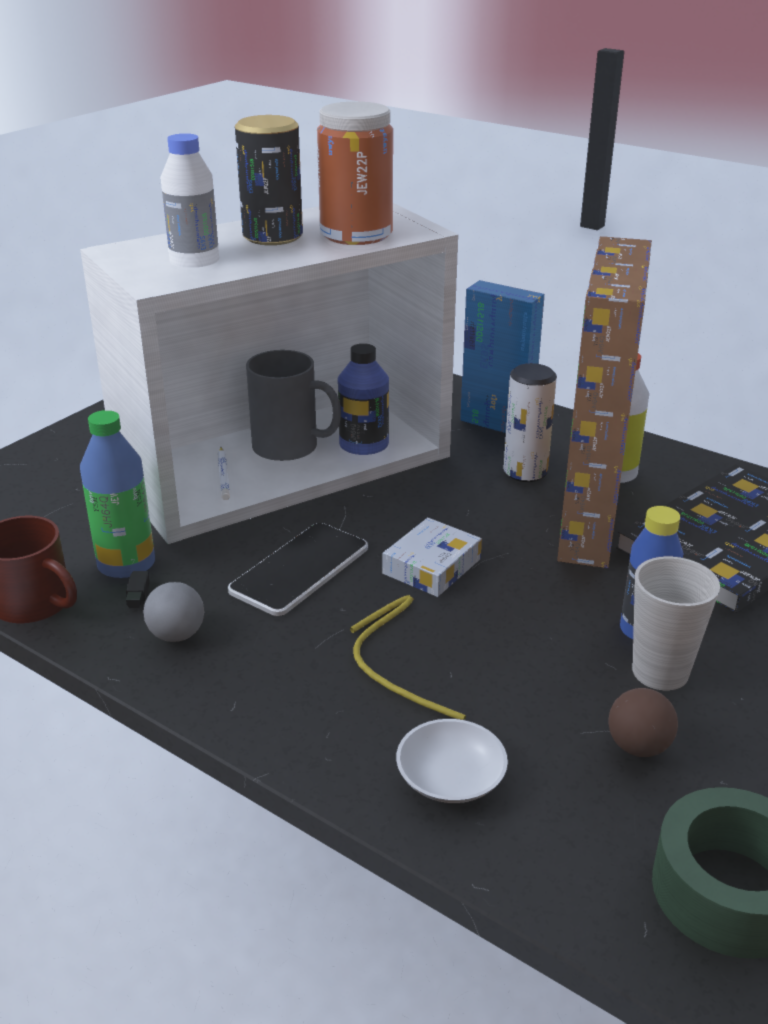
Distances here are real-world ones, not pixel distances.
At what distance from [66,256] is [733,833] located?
372.3 centimetres

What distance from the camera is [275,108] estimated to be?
609.3 centimetres

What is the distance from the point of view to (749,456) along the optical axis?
2773mm

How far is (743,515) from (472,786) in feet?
1.637

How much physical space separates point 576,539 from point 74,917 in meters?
0.998

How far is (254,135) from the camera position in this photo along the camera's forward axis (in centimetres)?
109.5

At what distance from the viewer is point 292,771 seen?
89.7 centimetres

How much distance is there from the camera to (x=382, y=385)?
4.173ft

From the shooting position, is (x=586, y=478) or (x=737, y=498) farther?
(x=737, y=498)

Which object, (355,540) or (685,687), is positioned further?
(355,540)

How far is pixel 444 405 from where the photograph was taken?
1.296 metres

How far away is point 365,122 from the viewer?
1091mm

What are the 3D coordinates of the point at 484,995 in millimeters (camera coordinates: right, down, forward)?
(140, 672, 1502)

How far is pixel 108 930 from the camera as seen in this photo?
1589 mm

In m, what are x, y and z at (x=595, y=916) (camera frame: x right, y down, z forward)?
(0.152, 0.292, 0.779)

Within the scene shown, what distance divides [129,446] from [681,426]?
6.954ft

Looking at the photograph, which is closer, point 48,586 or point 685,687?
point 685,687

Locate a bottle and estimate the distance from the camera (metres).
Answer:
(189,204), 1.067 metres
